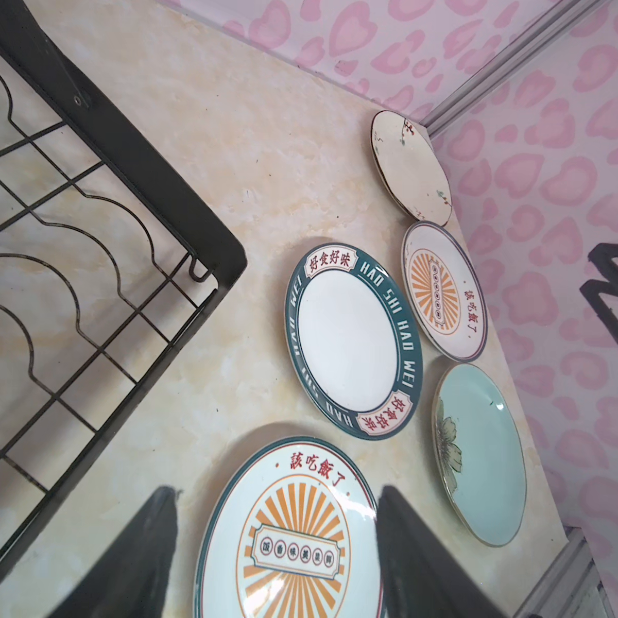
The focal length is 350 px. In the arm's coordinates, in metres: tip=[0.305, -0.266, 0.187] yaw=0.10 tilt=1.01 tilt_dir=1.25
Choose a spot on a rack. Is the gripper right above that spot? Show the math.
Rack: at (14, 260)
Spot straight below the gripper: (122, 488)
Offset right in the picture ≈ -0.090 m
Offset up in the picture ≈ 0.125 m
Picture right, in the arm's axes = (cos(yaw), sin(yaw)) = (cos(0.10), sin(0.10)) = (0.995, 0.100)
Picture up, in the arm's axes = (-sin(yaw), cos(yaw)) = (-0.100, 0.995)
Move = offset right * picture right + offset up * picture up = -0.090 * (0.995, 0.100) + 0.125 * (-0.100, 0.995) = (-0.102, 0.115) m
Goal = tip + move = (0.305, -0.266) + (-0.102, 0.115) = (0.203, -0.151) m
Distance to move = sqrt((-0.102)^2 + 0.115^2) = 0.154 m
Lined up (within 0.02 m)? 0.154 >= 0.02, so no
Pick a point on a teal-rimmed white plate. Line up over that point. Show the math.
Teal-rimmed white plate: at (354, 342)
Spot straight below the gripper: (122, 488)
Offset right in the picture ≈ 0.229 m
Offset up in the picture ≈ 0.136 m
Picture right, in the arm's axes = (cos(yaw), sin(yaw)) = (cos(0.10), sin(0.10)) = (0.995, 0.100)
Picture up, in the arm's axes = (-sin(yaw), cos(yaw)) = (-0.100, 0.995)
Move = offset right * picture right + offset up * picture up = 0.229 * (0.995, 0.100) + 0.136 * (-0.100, 0.995) = (0.214, 0.158) m
Goal = tip + move = (0.305, -0.266) + (0.214, 0.158) = (0.519, -0.108) m
Distance to move = sqrt(0.214^2 + 0.158^2) = 0.266 m
Lined up before moving (within 0.02 m)? 0.266 >= 0.02, so no
